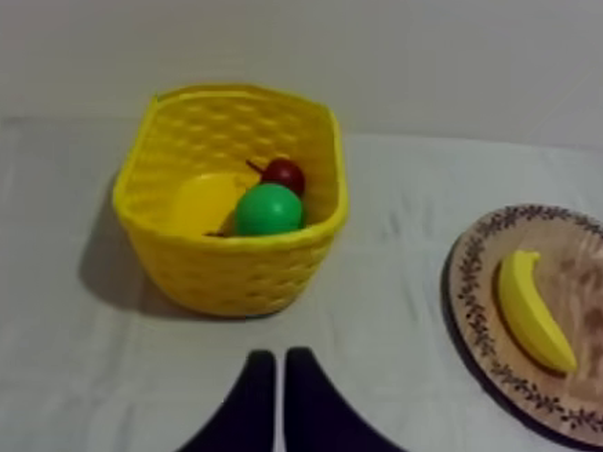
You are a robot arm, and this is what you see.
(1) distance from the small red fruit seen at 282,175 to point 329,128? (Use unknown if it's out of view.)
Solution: around 0.073 meters
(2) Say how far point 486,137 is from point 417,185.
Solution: around 0.183 meters
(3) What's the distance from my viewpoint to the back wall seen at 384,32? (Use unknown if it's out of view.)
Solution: around 0.641 meters
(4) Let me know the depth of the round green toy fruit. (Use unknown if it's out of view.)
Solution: around 0.491 meters
